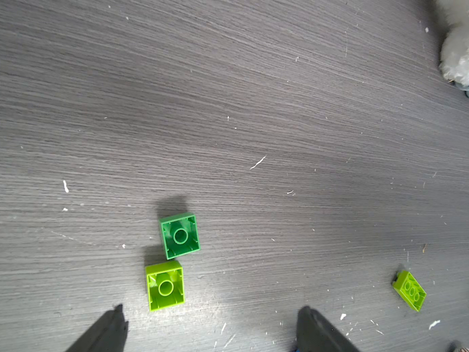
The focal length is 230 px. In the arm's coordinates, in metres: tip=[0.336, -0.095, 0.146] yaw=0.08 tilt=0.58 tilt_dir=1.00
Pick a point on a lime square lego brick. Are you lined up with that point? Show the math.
Lime square lego brick: pixel (165, 291)
Where the gripper would land: (156, 249)
Error right in the image ≈ 0.005 m
Error up in the image ≈ -0.031 m
Image right, in the arm's axes = (cos(yaw), sin(yaw)) = (cos(0.08), sin(0.08)) = (0.997, 0.080)
Image up, in the arm's axes = (-sin(yaw), cos(yaw)) = (-0.080, 0.997)
Move = error right × image right + error up × image up = 0.005 × (0.997, 0.080) + (-0.031) × (-0.080, 0.997) = (0.007, -0.031) m
New position = tip + move = (0.336, -0.095) + (0.007, -0.031) = (0.343, -0.126) m
Length of the move = √(0.007² + (-0.031)²) = 0.032 m
Lined up (within 0.02 m)? 0.032 ≥ 0.02, so no
